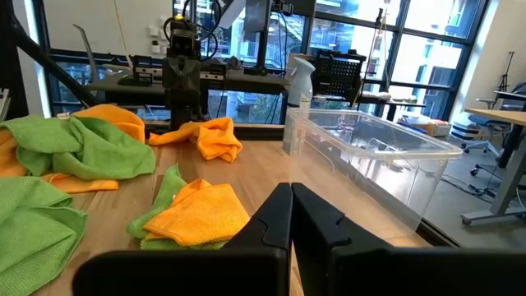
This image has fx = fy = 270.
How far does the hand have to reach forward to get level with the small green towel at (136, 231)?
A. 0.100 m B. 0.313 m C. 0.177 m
C
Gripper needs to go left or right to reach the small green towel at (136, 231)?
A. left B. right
A
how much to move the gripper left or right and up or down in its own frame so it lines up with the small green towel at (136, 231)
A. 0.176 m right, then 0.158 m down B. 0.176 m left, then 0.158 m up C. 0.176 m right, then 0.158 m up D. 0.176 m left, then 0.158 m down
D
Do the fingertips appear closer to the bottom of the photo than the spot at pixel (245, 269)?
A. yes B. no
B
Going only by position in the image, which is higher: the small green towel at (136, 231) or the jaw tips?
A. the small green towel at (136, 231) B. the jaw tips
B
